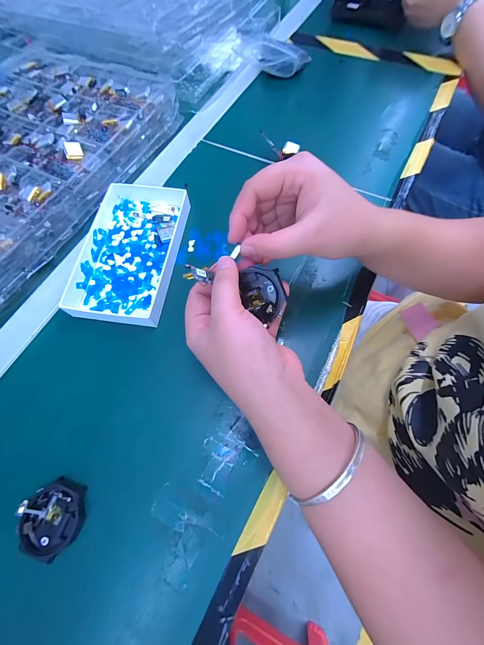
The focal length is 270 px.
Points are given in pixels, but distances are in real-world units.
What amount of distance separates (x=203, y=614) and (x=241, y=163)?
489 mm

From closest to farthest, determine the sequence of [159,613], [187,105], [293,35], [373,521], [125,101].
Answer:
1. [373,521]
2. [159,613]
3. [125,101]
4. [187,105]
5. [293,35]

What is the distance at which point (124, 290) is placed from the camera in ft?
0.995

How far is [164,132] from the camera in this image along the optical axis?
39.1 centimetres

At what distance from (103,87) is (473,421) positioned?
590mm

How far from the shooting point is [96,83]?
0.407 m

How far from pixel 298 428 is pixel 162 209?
312mm

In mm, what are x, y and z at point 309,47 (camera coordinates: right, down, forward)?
(120, -488, 479)

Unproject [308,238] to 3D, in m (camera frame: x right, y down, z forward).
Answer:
(0.048, -0.061, 0.193)

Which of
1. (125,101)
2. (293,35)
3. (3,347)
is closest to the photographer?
(3,347)

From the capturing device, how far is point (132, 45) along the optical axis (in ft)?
1.360

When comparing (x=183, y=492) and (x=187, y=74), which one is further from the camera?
(x=187, y=74)

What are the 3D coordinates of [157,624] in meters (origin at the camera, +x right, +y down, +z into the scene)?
(-0.077, 0.274, 0.237)

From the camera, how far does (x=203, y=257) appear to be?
0.321 m

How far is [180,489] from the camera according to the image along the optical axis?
0.743 feet

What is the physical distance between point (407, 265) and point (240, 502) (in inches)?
10.20

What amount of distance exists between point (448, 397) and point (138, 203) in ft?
1.284

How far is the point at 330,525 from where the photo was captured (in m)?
0.150

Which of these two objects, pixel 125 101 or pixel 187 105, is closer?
pixel 125 101

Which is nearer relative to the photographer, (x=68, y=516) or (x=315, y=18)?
(x=68, y=516)

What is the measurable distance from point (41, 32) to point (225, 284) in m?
0.669

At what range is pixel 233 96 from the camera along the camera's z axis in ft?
1.456

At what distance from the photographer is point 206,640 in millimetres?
188
